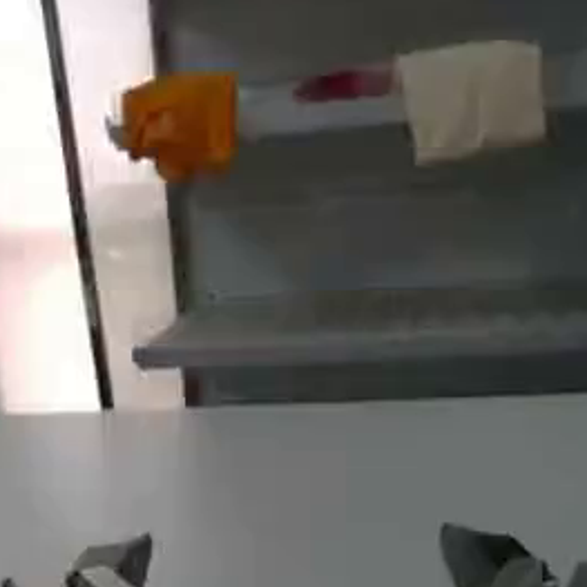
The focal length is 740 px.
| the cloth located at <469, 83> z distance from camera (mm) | 1060 |
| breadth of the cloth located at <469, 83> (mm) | 190 |
